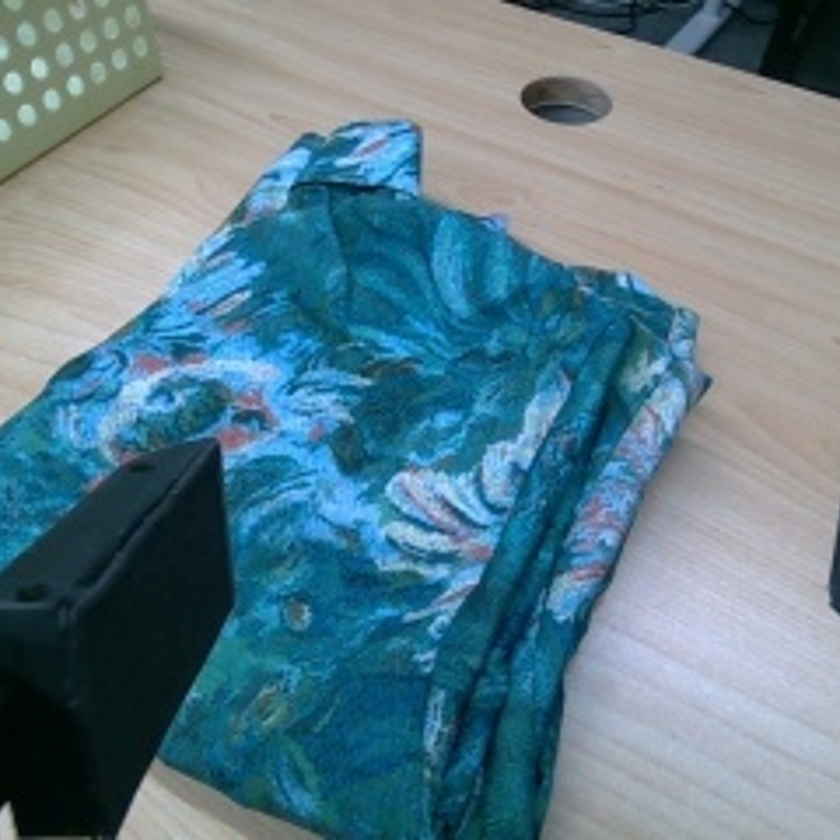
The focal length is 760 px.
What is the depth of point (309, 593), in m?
0.224
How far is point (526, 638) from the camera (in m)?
0.207
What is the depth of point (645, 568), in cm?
24.5
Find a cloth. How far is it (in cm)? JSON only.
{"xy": [439, 386], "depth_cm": 27.0}
